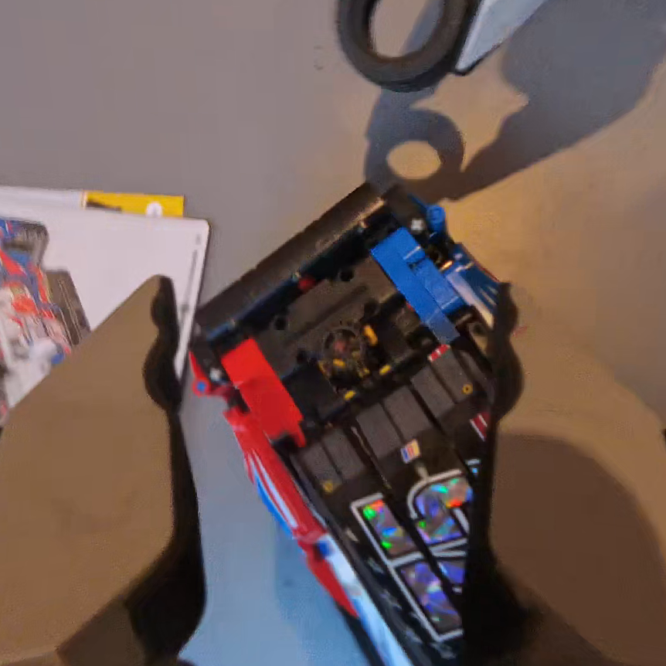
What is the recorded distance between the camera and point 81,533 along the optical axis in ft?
0.243

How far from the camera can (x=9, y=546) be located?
7.2cm

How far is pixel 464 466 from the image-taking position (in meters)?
0.199

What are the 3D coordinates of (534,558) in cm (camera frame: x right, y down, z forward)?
(2.3, 2.6, 7.1)

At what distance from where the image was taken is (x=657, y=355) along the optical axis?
265 mm

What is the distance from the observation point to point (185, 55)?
311mm

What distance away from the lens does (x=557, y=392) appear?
9.7 cm

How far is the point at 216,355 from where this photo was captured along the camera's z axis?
0.251m

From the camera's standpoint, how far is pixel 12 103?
0.325m

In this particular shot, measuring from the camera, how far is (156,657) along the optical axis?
7.1cm

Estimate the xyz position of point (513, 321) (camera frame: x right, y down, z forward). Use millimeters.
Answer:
(34, -2, 116)
